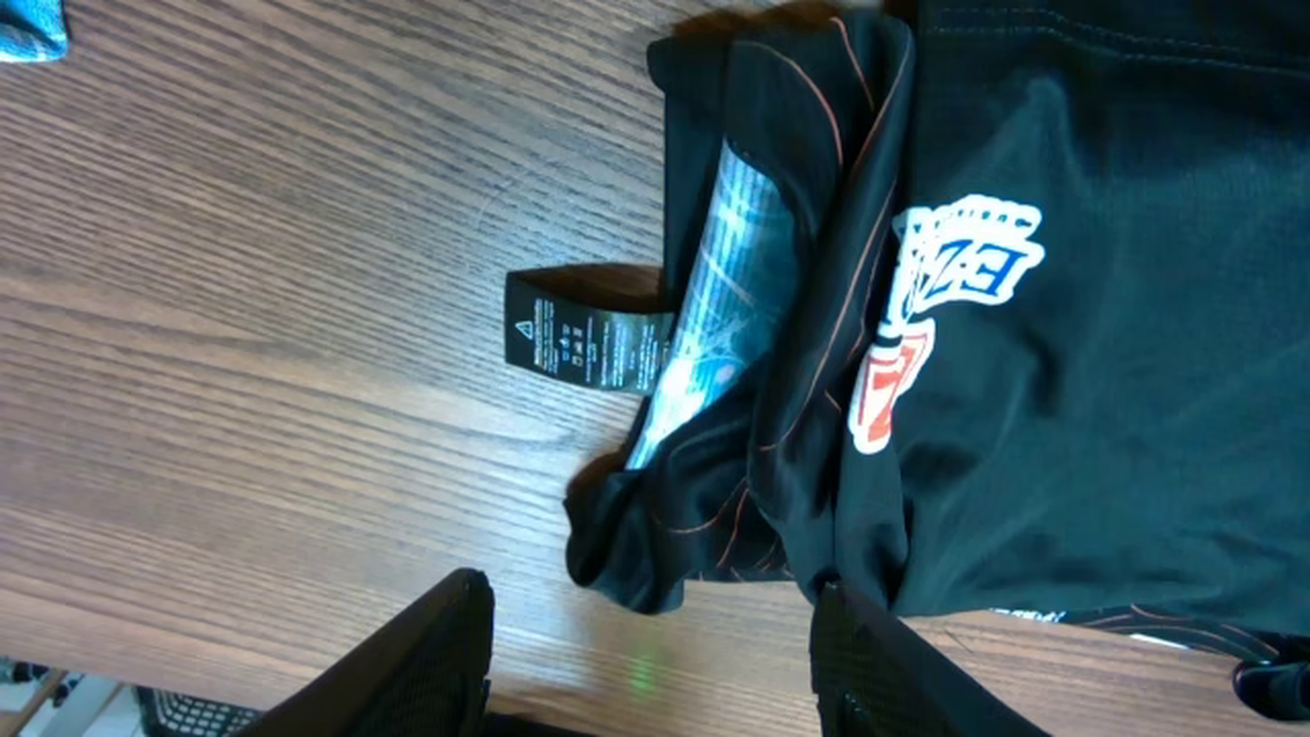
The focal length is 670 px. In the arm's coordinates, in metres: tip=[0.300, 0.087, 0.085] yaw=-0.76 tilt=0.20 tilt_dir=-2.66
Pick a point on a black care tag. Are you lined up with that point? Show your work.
Black care tag: pixel (598, 349)
Spot straight below the gripper: (678, 295)
Gap right in the image ≈ -0.021 m
Gap up in the image ≈ -0.019 m
Image right, in the arm's axes = (cos(yaw), sin(yaw)) = (cos(-0.76), sin(-0.76)) = (0.725, -0.689)
Image up, in the arm's axes = (-sin(yaw), cos(yaw)) = (0.689, 0.725)
Move = gap right × image right + gap up × image up = -0.021 × (0.725, -0.689) + (-0.019) × (0.689, 0.725) = (-0.028, 0.001) m
Target = tip + move = (0.300, 0.087) + (-0.028, 0.001) = (0.272, 0.088) m
Length of the move = √((-0.028)² + 0.001²) = 0.028 m
Lined up (within 0.02 m)? 0.028 ≥ 0.02, so no
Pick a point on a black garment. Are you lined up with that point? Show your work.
Black garment: pixel (1085, 480)
Spot straight below the gripper: (678, 295)
Gap right in the image ≈ 0.113 m
Gap up in the image ≈ -0.047 m
Image right, in the arm's axes = (cos(yaw), sin(yaw)) = (cos(-0.76), sin(-0.76)) = (0.725, -0.689)
Image up, in the arm's axes = (-sin(yaw), cos(yaw)) = (0.689, 0.725)
Move = gap right × image right + gap up × image up = 0.113 × (0.725, -0.689) + (-0.047) × (0.689, 0.725) = (0.050, -0.112) m
Target = tip + move = (0.300, 0.087) + (0.050, -0.112) = (0.350, -0.025) m
Length of the move = √(0.050² + (-0.112)²) = 0.123 m
Lined up (within 0.02 m)? 0.123 ≥ 0.02, so no
